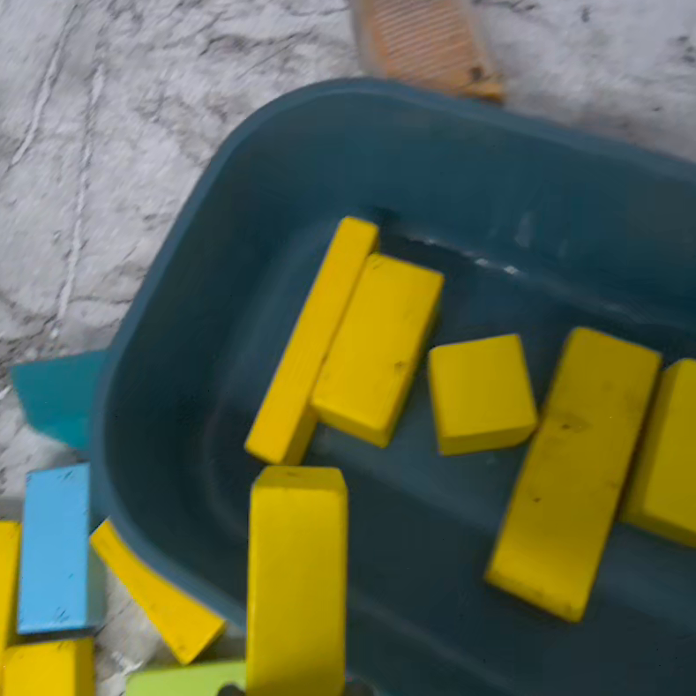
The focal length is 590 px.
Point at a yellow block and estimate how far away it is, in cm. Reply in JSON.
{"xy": [560, 513], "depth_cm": 19.5}
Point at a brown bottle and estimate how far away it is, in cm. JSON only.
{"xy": [414, 20], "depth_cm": 23.3}
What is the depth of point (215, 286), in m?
0.226
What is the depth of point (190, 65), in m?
0.307
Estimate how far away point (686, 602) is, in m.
0.196
